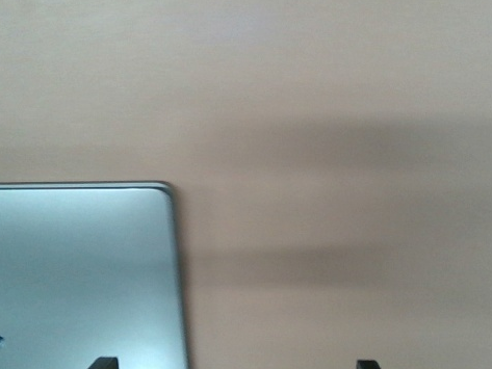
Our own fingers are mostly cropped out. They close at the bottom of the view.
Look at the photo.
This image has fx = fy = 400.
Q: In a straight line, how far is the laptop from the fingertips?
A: 18.7 cm
